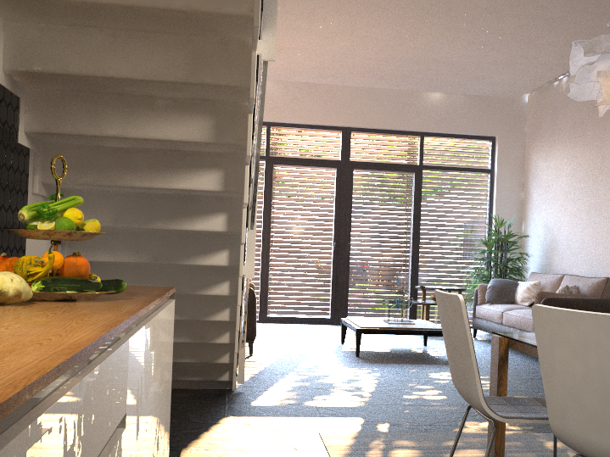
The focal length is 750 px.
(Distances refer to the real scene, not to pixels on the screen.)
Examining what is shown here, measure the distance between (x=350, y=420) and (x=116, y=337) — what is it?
3.23m

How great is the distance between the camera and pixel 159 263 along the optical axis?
3.87 meters

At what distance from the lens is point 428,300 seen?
10.4 metres

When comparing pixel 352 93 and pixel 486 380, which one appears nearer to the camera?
pixel 486 380

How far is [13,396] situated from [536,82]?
9905 millimetres

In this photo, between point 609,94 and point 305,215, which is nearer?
point 609,94

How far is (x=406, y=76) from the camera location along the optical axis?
994 centimetres

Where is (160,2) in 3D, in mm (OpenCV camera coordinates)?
(-458, -717, 2442)

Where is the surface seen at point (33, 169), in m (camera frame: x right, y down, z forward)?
(-1.13, -0.25, 3.21)

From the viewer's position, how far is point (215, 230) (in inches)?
142

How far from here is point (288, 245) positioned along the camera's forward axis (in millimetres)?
11011

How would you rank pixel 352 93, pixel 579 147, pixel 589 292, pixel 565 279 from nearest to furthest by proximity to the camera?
pixel 589 292 → pixel 565 279 → pixel 579 147 → pixel 352 93

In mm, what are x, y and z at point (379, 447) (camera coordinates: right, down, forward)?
(406, 1191, 4036)

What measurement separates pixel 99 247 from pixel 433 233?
26.1 ft

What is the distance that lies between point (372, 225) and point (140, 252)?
24.7 ft

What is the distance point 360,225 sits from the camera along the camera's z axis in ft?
36.5

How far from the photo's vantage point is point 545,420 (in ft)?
9.05

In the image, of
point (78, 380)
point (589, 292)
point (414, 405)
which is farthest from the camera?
point (589, 292)

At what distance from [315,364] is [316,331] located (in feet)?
9.75

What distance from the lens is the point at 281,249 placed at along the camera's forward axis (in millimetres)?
10998

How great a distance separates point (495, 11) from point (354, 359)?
3.64 metres

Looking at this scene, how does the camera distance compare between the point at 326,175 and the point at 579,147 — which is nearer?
the point at 579,147

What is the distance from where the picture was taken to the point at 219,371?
533 cm
